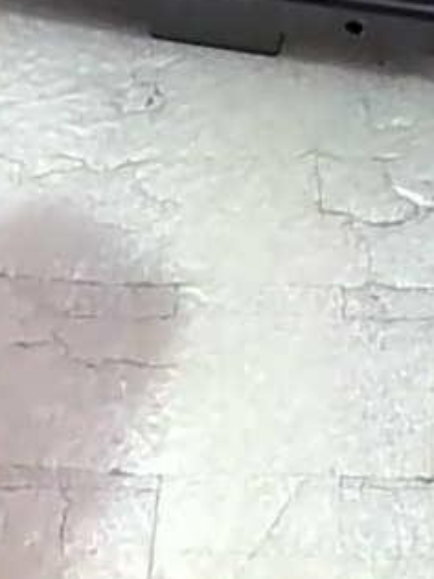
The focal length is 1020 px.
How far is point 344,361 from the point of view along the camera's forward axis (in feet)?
0.800

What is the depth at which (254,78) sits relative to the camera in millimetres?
292

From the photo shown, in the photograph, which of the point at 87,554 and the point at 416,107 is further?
the point at 416,107

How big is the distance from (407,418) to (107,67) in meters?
0.133

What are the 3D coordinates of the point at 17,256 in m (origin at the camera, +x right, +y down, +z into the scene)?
(-0.051, -0.008, 0.263)

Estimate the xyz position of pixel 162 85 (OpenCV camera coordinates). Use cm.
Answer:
(-1.5, -5.6, 29.4)

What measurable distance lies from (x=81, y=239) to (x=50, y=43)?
6.9 cm

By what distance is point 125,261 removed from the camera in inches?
10.33

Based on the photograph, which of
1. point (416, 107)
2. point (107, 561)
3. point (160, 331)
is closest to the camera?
point (107, 561)

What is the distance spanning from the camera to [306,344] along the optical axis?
9.72 inches

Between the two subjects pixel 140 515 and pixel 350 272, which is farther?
pixel 350 272

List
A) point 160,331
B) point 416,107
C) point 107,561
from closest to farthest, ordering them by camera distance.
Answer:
point 107,561 → point 160,331 → point 416,107

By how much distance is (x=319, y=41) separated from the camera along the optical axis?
288 millimetres

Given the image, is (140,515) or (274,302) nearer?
(140,515)

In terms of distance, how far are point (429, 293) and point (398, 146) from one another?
4.6cm

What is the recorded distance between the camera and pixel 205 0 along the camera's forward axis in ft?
0.918

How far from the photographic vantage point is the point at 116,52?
0.983ft

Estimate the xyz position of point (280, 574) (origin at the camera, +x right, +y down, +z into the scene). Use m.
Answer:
(0.014, 0.062, 0.218)

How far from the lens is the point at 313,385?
241 mm

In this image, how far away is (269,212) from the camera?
0.267 meters

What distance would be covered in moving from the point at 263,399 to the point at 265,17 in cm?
10.6

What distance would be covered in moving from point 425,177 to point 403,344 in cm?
4.9
